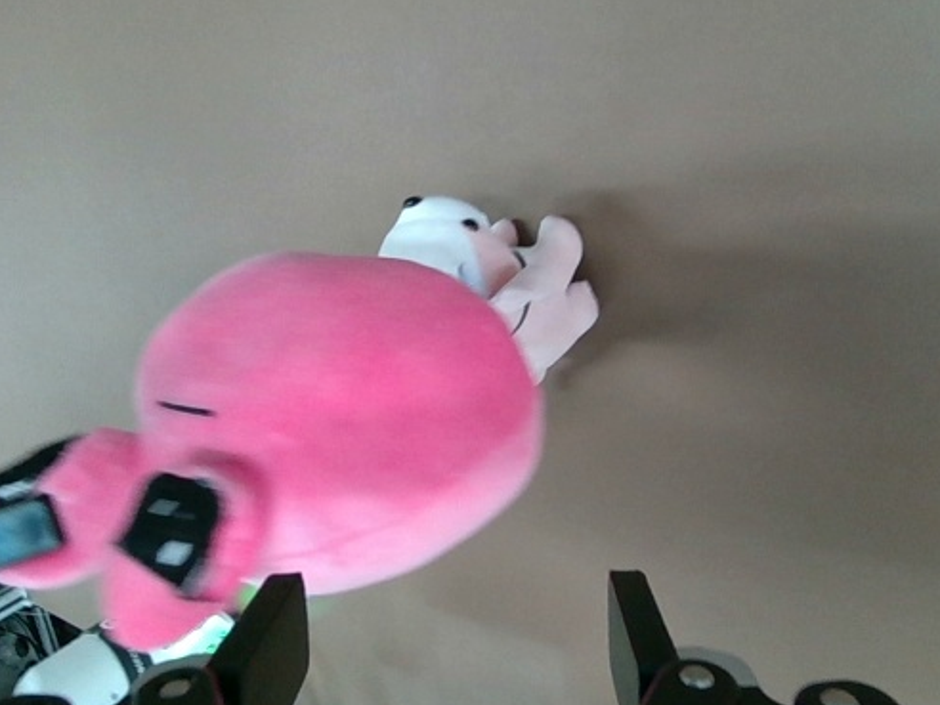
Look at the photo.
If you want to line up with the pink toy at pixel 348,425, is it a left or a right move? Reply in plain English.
For alignment with the pink toy at pixel 348,425, the direction of travel is left.
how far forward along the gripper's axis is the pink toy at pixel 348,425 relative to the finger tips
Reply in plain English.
Ignoring sideways offset, the pink toy at pixel 348,425 is ahead of the fingertips along the gripper's axis by 12.3 centimetres.
